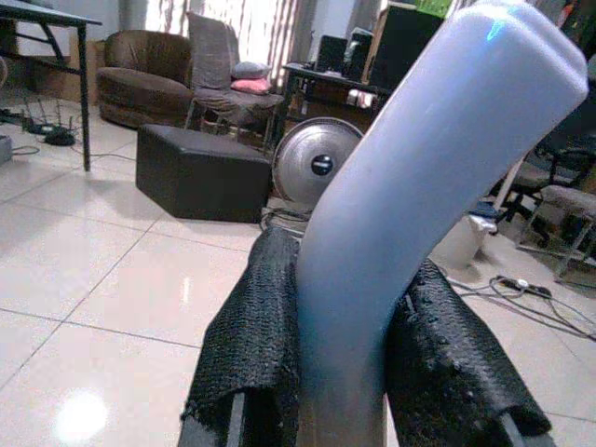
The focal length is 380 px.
> How far is the surface at (142, 414) to the surface at (454, 215)? (in metres) Number only.
0.826
> Could you check if the surface at (454, 215) is closer to the camera than 0.033 m?
Nope
> what's the real distance the surface at (423, 302) to the surface at (433, 201)
(in metres) Number only.
0.018
> depth from camera for the surface at (390, 110)
(in metres) Number only.
0.064
> i need the depth for the surface at (313, 331)
(in metres) Number only.
0.070
